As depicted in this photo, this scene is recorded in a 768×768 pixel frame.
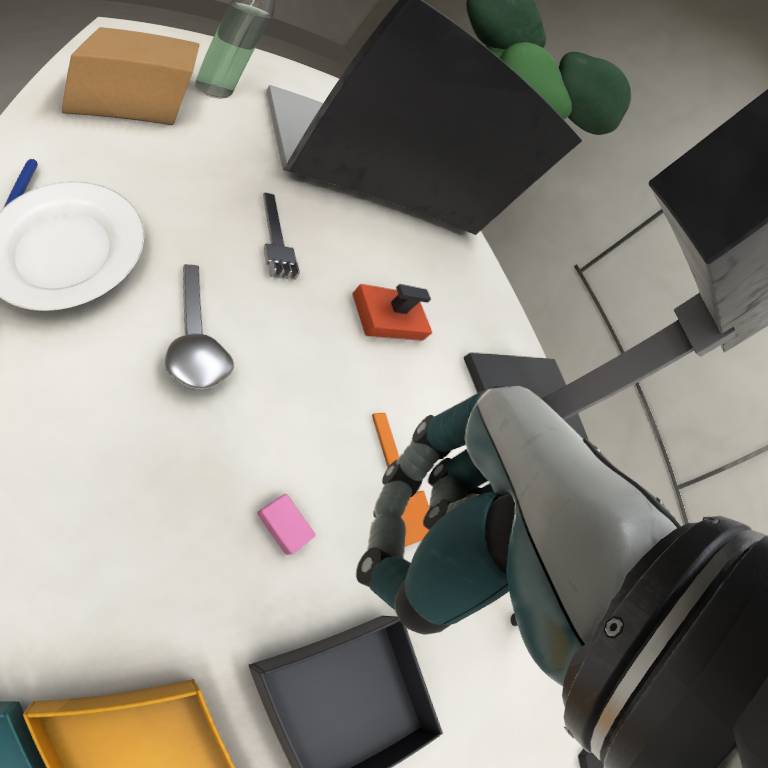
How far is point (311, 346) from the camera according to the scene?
1.214 ft

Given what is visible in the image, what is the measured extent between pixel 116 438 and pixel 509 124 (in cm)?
61.4

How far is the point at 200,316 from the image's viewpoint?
30.6cm

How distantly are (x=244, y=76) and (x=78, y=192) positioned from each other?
0.526 meters

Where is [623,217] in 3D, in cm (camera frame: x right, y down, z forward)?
(135.1, -93.9, 174.5)

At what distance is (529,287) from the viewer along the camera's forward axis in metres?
2.279

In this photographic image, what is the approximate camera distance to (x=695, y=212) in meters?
0.119

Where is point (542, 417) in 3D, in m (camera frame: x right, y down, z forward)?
(0.048, 0.010, 0.111)

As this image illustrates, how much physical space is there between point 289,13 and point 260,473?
5873mm

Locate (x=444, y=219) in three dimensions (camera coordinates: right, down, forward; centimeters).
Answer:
(10.8, -29.4, 64.2)

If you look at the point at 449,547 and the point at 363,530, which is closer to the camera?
the point at 449,547

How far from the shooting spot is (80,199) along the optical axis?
25.9 centimetres

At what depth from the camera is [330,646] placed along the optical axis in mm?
223

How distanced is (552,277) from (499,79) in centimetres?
198.5

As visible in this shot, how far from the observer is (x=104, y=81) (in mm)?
282

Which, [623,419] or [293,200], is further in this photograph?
[623,419]

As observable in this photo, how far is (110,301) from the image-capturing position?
263 millimetres

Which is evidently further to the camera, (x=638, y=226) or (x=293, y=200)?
(x=638, y=226)

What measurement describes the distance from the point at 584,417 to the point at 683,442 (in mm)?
611

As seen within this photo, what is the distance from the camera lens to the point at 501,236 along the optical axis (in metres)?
2.419

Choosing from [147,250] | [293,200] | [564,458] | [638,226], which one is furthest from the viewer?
[638,226]

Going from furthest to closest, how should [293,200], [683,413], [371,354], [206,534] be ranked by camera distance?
[683,413] > [293,200] > [371,354] > [206,534]

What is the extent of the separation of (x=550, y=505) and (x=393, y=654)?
0.897 feet
